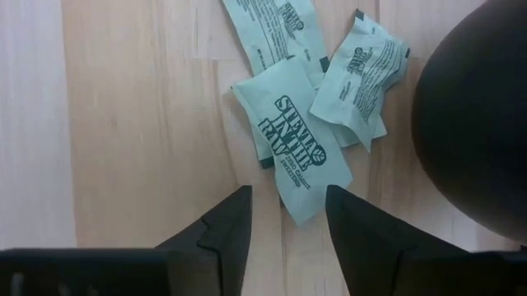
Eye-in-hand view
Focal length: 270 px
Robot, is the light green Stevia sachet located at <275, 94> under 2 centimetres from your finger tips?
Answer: no
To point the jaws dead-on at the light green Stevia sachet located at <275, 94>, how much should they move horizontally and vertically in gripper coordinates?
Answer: left: 0.6 centimetres, up: 3.8 centimetres
